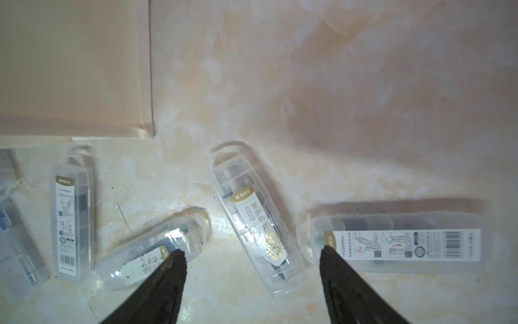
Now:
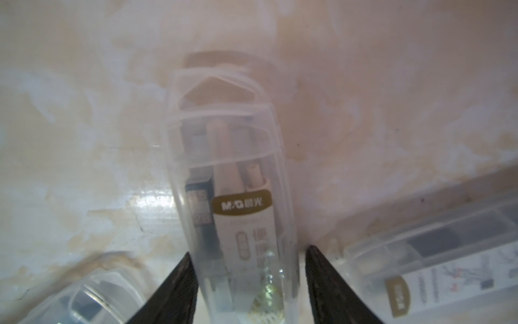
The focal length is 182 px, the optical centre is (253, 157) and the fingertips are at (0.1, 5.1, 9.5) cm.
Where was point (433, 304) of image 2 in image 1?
[348, 256]
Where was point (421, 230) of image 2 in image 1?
[349, 215]
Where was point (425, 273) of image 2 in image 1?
[344, 234]
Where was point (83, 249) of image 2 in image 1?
[184, 202]
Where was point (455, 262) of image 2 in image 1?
[360, 232]
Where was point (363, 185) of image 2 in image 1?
[324, 193]
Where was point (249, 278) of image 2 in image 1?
[258, 229]
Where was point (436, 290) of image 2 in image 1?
[350, 248]
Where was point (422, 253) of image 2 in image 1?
[346, 225]
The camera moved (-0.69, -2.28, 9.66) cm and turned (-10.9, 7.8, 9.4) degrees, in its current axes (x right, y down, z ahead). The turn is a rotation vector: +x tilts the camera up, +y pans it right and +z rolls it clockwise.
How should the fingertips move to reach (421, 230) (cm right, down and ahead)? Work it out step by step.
Same point in image 1: (349, 215)
Lens distortion: small
Corrected for the turn = (349, 215) rotated by (10.9, -7.8, -9.4) degrees = (321, 164)
Shift in x = 321 - 421 = -100 px
Pixels from centre = 321 - 253 = 68 px
Depth = (focal length * move right - pixels from centre * move ahead) / shift = (182 * (-0.69) - 68 * 9.66) / (-100) = (-125.58 - 656.88) / (-100) = -782.46 / (-100) = 7.8 cm
Right of the camera ≈ 7.3 cm
Down from the camera ≈ 2.9 cm
Offset = (right, down, depth) - fingertips = (7.3, 2.9, 7.8) - (0.1, 5.1, 9.5) = (7.2, -2.2, -1.7) cm
Is that point where the fingertips would close? no
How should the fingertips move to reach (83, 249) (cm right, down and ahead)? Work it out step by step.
Same point in image 1: (184, 202)
Lens distortion: small
Corrected for the turn = (184, 202) rotated by (10.9, -7.8, -9.4) degrees = (163, 181)
Shift in x = 163 - 83 = 80 px
Pixels from centre = 163 - 253 = -90 px
Depth = (focal length * move right - pixels from centre * move ahead) / shift = (182 * (-0.69) - (-90) * 9.66) / 80 = (-125.58 - (-869.4)) / 80 = 743.82 / 80 = 9.3 cm
Right of the camera ≈ -8.7 cm
Down from the camera ≈ 4.4 cm
Offset = (right, down, depth) - fingertips = (-8.7, 4.4, 9.3) - (0.1, 5.1, 9.5) = (-8.8, -0.7, -0.2) cm
Is that point where the fingertips would close? no
